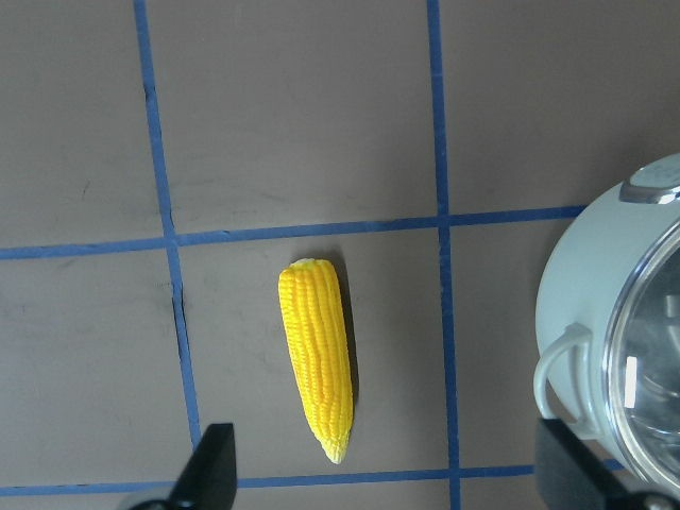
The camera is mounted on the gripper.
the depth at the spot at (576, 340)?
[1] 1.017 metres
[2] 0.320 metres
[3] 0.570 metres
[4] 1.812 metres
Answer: 2
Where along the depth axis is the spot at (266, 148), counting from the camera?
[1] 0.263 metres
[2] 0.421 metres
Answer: 2
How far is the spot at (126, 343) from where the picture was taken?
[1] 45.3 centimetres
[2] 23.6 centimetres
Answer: 1
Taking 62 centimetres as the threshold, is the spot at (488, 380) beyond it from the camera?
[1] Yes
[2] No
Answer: 2
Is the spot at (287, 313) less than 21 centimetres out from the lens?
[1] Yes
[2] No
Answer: 2
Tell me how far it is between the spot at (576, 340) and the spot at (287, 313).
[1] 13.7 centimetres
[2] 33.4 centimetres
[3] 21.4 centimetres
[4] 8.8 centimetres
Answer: 3
